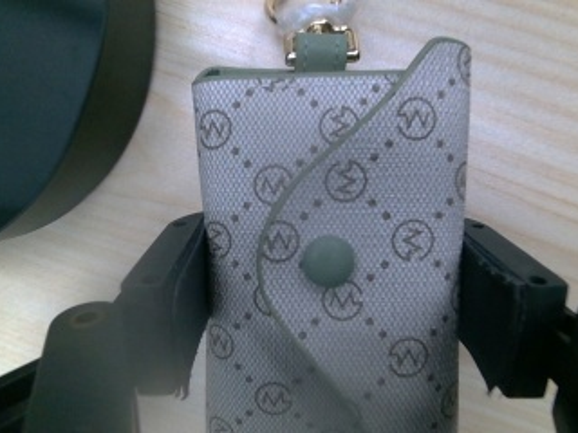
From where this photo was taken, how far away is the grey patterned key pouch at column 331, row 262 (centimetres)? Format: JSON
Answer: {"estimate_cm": 7.8}
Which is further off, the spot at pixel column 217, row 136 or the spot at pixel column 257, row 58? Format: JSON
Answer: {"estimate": "spot at pixel column 257, row 58"}
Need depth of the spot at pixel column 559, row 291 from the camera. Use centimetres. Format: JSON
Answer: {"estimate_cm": 6.6}
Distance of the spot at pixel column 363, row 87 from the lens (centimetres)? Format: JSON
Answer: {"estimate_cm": 7.5}
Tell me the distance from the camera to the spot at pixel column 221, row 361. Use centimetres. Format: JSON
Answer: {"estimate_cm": 8.6}
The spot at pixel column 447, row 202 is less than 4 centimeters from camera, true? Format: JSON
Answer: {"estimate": false}
